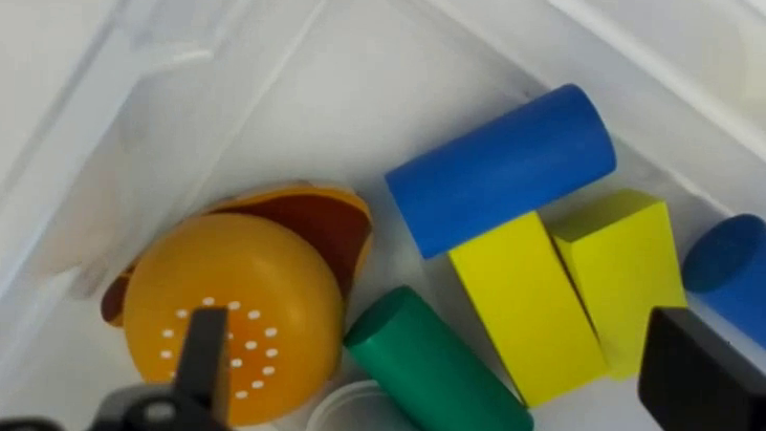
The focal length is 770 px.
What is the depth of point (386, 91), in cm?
24.3
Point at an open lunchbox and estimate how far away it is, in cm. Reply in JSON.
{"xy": [84, 115], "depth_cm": 13.9}
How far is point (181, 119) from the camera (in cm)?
25.0
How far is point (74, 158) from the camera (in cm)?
14.1
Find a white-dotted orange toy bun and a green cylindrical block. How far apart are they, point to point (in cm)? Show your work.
White-dotted orange toy bun: pixel (242, 287), depth ≈ 22.7 cm
Green cylindrical block: pixel (439, 383), depth ≈ 23.6 cm
Offset in the image plane ≈ 6.7 cm
Depth offset = 23.6 − 22.7 = 0.9 cm
Distance = √(offset in the image plane² + depth offset²) = √(6.7² + 0.9²) = 6.8 cm
